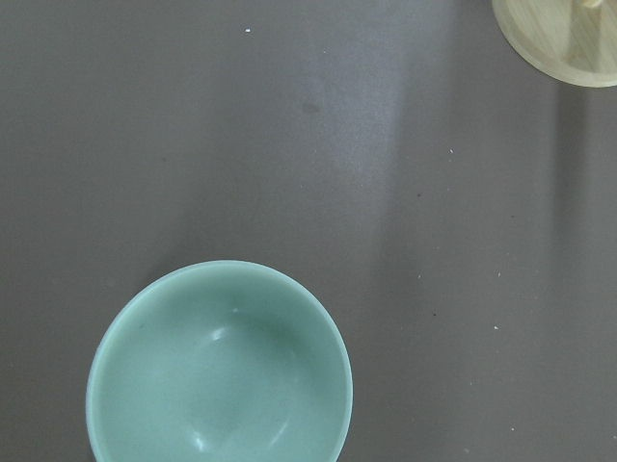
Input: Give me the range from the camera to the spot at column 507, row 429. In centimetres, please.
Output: 28.7 cm.
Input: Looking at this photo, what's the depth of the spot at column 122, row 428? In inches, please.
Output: 9.4 in.
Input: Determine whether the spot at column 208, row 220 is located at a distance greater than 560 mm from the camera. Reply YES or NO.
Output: NO.
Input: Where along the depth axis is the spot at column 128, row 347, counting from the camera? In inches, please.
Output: 9.8 in.
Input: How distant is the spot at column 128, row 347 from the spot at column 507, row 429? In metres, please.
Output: 0.240 m.
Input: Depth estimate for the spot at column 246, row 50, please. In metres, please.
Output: 0.341 m.
